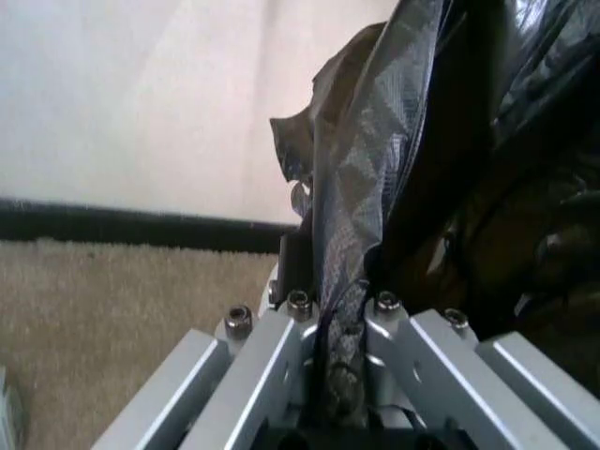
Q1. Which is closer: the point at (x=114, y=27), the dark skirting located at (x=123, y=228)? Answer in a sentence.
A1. Checking the point at (x=114, y=27) against the dark skirting located at (x=123, y=228), the one with less depth is the point at (x=114, y=27).

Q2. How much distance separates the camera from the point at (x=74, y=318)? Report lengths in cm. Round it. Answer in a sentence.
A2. Relative to the camera, the point at (x=74, y=318) sits at a depth of 37 cm.

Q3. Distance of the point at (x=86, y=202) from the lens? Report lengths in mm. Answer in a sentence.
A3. Seen from the camera, the point at (x=86, y=202) lies at a depth of 394 mm.

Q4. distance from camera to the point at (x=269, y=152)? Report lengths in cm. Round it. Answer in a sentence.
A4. The point at (x=269, y=152) is at a depth of 42 cm.

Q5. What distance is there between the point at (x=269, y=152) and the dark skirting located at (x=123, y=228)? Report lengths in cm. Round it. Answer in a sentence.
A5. The vector from the point at (x=269, y=152) to the dark skirting located at (x=123, y=228) has a length of 22 cm.

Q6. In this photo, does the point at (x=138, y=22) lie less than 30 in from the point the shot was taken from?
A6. yep

